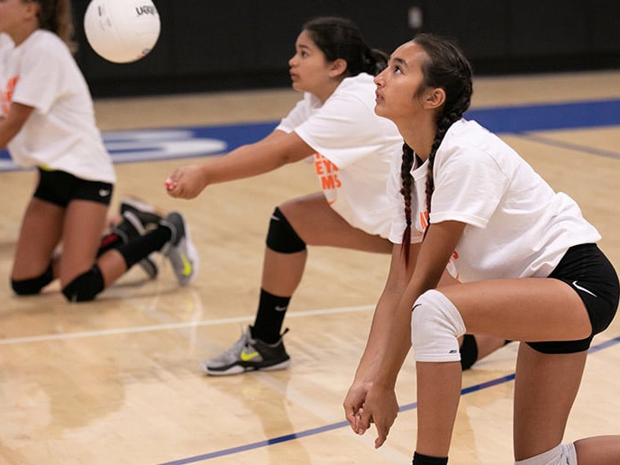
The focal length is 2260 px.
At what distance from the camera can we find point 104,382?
7607 millimetres

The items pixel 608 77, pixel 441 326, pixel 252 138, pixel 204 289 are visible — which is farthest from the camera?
pixel 608 77

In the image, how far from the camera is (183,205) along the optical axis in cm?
1322

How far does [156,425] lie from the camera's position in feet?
22.3

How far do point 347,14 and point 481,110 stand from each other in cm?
389

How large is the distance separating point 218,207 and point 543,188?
7803mm

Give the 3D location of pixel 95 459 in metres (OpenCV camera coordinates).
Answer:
(-0.59, 0.63, 6.28)

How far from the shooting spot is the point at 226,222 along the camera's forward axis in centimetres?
1242

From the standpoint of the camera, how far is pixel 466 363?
7.60 m

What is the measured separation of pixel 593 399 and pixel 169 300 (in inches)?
123

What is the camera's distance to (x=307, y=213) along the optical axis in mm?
7731

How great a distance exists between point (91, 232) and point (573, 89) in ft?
45.3

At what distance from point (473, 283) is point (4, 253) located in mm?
6648

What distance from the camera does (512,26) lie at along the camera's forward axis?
983 inches

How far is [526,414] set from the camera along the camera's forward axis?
17.9 feet

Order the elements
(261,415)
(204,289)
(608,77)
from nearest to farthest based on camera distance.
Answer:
(261,415), (204,289), (608,77)

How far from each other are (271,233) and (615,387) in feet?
4.43

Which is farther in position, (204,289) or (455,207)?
(204,289)

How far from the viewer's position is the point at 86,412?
23.1 ft

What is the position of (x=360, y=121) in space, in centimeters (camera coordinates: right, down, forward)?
(16, -36, 725)

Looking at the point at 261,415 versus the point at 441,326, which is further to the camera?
the point at 261,415

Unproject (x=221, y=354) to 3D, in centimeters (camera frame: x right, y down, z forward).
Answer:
(-31, 42, 785)

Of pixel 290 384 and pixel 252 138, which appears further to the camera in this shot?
pixel 252 138
